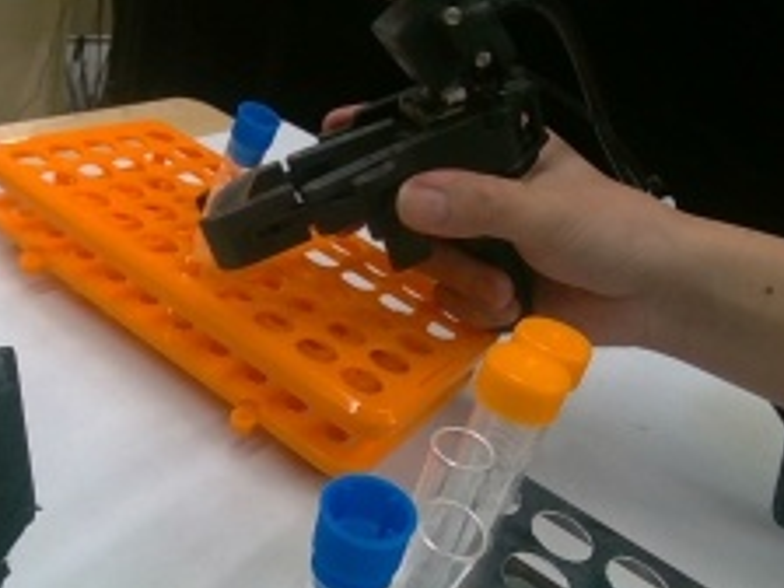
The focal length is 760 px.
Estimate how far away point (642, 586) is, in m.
0.213
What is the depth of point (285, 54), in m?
1.365
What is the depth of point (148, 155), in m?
0.415
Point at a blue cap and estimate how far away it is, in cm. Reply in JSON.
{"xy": [365, 516], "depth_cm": 13.1}
